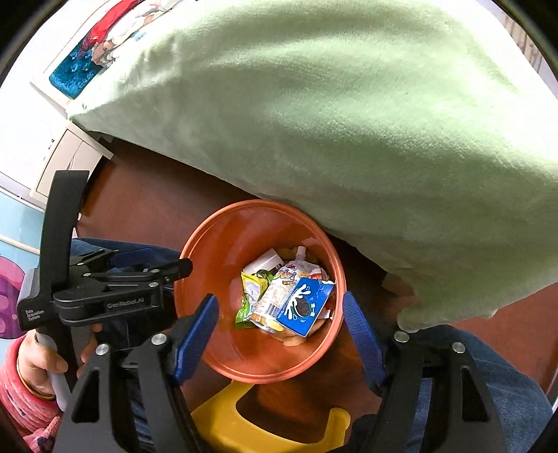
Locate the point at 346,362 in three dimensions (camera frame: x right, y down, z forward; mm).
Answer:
(150, 277, 422)

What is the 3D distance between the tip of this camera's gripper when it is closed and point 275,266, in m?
0.29

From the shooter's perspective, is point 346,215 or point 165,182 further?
point 165,182

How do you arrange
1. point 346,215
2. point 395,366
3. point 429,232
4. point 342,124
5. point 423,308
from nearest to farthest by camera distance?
point 395,366
point 342,124
point 429,232
point 346,215
point 423,308

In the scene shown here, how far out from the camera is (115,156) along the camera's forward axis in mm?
1085

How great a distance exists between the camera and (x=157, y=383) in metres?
0.05

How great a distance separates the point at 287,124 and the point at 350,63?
5.9cm

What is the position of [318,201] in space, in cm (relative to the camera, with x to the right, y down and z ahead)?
(3.5, -3.7, 19.3)

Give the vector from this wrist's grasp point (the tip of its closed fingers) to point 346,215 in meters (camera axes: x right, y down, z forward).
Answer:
(0.057, -0.060, 0.052)

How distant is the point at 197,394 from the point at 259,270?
48.8 centimetres

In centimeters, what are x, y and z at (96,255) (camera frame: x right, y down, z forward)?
(-18.3, 1.3, 15.4)

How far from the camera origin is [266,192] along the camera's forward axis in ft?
0.86

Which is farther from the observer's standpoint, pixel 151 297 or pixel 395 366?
pixel 151 297

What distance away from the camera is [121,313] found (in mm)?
101

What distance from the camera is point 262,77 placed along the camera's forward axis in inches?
3.91

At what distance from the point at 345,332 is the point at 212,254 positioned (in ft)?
1.09

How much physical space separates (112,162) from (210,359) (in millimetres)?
1536

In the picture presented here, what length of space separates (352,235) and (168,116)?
264mm

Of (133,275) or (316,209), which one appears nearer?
(133,275)

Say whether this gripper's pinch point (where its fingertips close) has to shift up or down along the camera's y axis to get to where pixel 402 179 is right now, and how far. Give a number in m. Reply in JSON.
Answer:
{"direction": "up", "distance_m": 0.068}

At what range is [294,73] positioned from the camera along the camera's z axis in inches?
3.41

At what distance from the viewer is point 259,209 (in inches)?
11.46

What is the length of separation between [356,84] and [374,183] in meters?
0.06

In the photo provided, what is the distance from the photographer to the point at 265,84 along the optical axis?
103 mm

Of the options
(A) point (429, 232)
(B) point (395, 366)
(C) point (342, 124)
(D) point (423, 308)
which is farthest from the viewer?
(D) point (423, 308)

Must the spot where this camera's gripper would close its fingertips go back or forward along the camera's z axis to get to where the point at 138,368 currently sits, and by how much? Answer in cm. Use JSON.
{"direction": "back", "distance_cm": 7.2}

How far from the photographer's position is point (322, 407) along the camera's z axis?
40.2 cm
